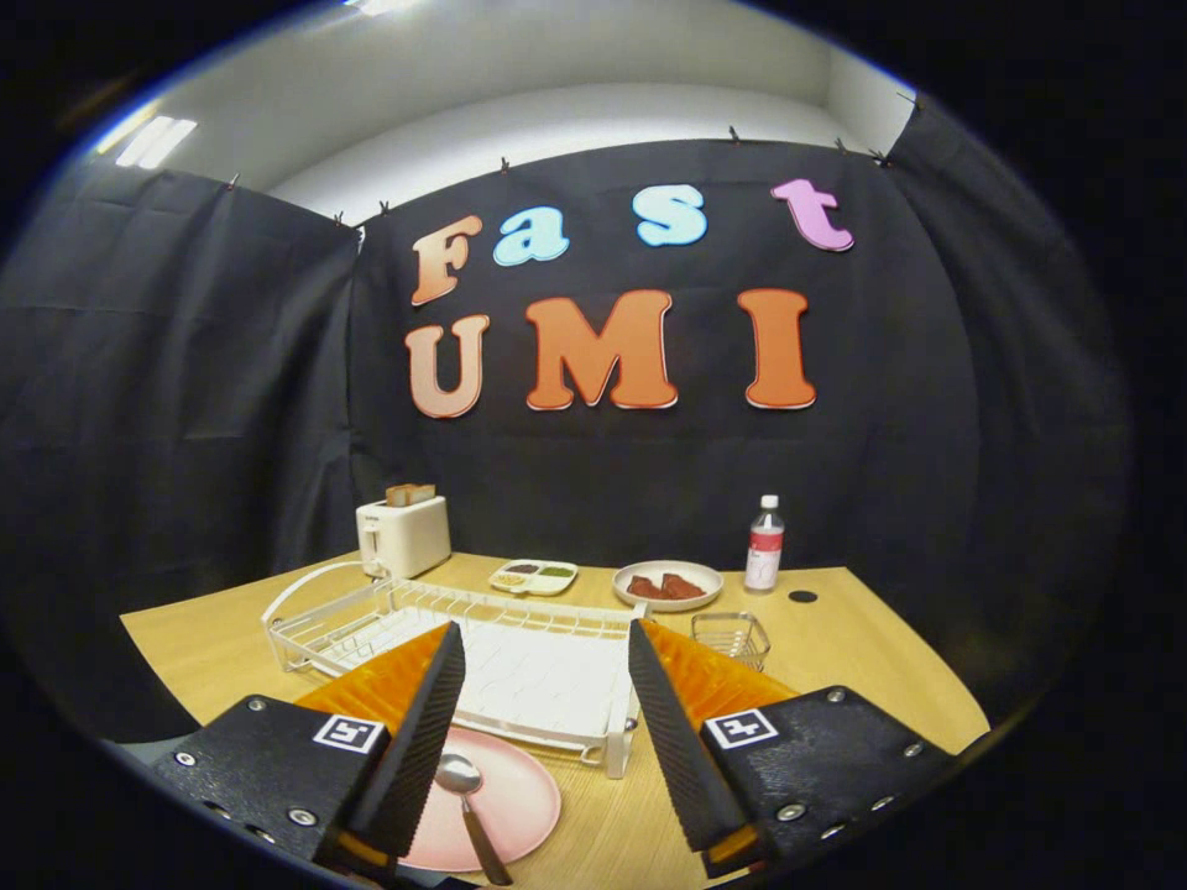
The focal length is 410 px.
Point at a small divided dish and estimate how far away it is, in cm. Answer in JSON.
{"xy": [533, 576], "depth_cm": 70.2}
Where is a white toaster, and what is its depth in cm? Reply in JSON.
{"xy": [403, 535], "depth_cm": 68.5}
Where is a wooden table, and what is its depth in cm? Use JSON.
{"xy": [852, 655], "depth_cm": 32.3}
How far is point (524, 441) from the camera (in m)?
0.917
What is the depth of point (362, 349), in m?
1.150
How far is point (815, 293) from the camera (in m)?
0.646
